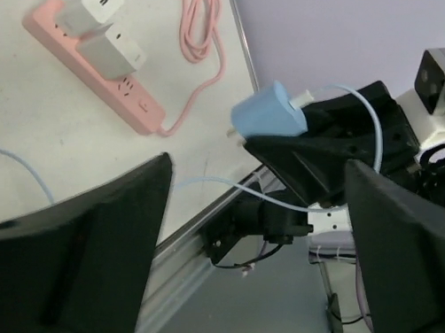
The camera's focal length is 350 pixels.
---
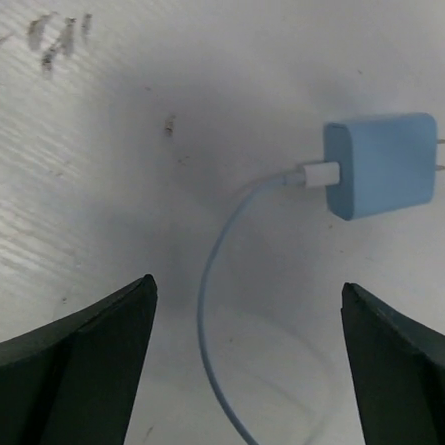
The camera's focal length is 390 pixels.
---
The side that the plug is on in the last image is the right.
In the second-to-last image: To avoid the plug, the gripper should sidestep right.
